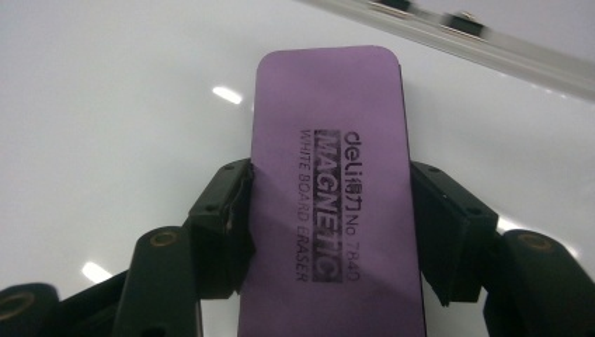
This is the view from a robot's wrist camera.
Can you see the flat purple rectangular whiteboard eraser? Yes.
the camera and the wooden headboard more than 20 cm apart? The camera can't see the wooden headboard from here.
